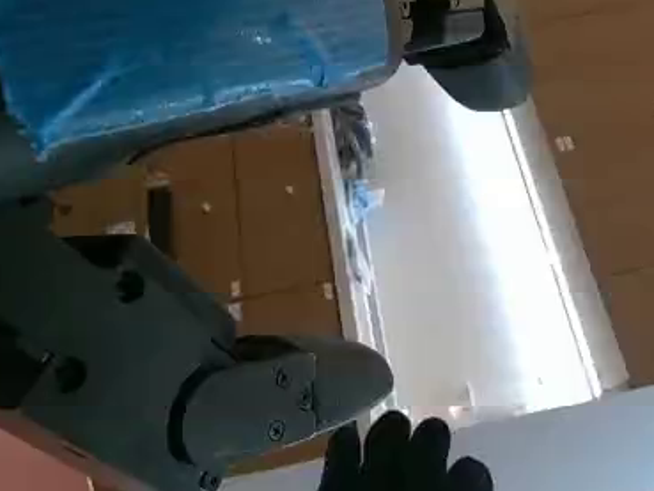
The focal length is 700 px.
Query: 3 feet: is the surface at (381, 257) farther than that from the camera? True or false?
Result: True.
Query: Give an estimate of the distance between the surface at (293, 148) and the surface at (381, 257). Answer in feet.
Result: 1.3 feet.
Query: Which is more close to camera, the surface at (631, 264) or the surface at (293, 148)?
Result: The surface at (631, 264).
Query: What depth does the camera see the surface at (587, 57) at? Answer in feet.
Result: 6.4 feet.
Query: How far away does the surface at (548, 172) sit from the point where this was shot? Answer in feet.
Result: 6.1 feet.
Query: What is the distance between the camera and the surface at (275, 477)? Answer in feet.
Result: 3.0 feet.
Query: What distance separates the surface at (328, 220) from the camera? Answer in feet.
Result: 6.2 feet.
